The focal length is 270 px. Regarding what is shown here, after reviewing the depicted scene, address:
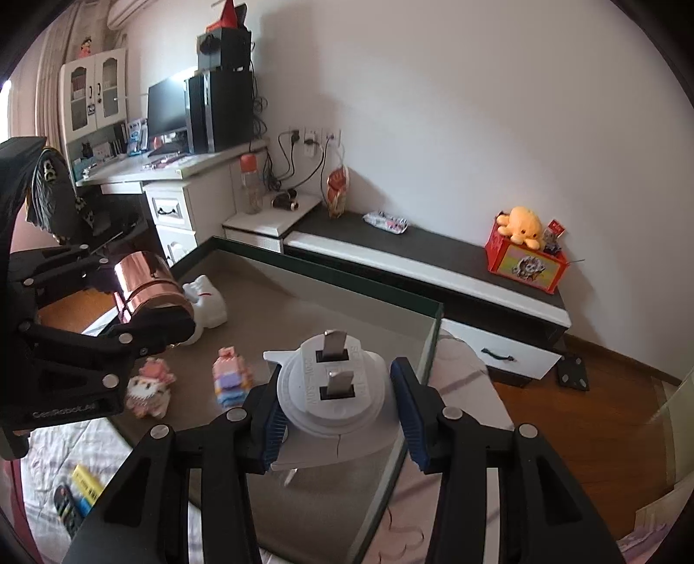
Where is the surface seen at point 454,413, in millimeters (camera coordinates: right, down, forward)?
(36, 37, 75)

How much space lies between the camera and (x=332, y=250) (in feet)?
3.14

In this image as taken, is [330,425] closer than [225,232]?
Yes

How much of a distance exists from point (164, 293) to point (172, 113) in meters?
1.54

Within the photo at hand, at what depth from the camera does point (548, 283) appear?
2.776 ft

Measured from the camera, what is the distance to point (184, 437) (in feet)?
0.21

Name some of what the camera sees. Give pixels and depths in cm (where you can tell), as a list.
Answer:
- black computer tower [221,111]: 80.4 cm
- long low cabinet [434,269]: 91.3 cm
- red box [527,260]: 83.5 cm
- yellow plush octopus [523,226]: 78.4 cm
- floor [607,412]
- monitor [167,106]: 95.2 cm

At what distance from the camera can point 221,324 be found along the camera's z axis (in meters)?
0.26

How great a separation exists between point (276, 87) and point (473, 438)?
4.492ft

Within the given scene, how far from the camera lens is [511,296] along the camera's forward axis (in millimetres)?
833

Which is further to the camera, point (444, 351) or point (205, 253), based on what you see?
point (205, 253)

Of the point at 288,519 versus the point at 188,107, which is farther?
the point at 188,107

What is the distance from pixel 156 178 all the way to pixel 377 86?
95.0 cm

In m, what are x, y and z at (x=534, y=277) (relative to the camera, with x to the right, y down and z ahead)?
(0.761, -0.080, 0.860)

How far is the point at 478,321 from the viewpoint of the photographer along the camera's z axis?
2.948 ft

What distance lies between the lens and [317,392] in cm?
7.9

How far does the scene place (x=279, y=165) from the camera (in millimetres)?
1172
